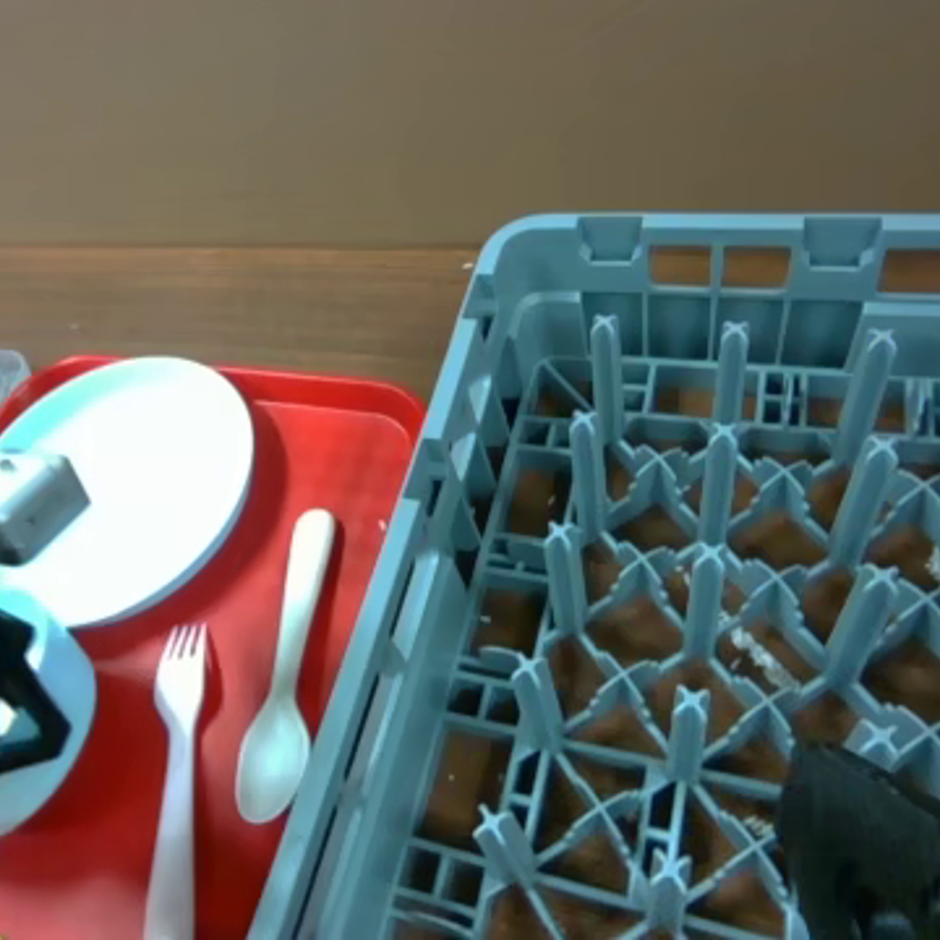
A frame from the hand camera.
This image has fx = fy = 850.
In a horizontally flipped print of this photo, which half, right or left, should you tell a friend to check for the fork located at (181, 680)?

Right

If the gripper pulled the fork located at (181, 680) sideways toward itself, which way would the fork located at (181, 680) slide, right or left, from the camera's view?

Right

